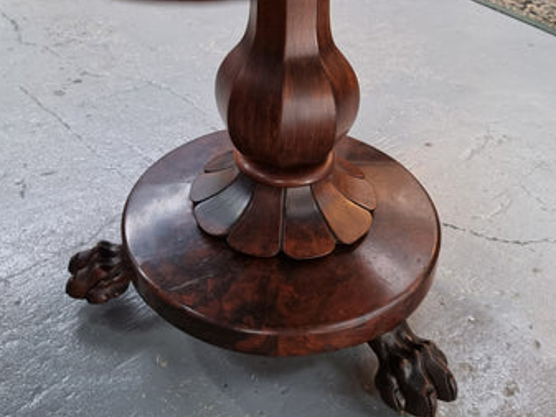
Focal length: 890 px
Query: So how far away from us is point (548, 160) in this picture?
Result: 165.6cm.
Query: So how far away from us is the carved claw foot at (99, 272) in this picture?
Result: 126.8cm.
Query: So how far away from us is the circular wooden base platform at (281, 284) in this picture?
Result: 113.1cm.
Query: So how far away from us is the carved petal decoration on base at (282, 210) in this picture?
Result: 118.1cm.
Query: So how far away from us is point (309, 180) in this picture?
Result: 118.5cm.
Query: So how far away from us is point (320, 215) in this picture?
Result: 119.0cm.
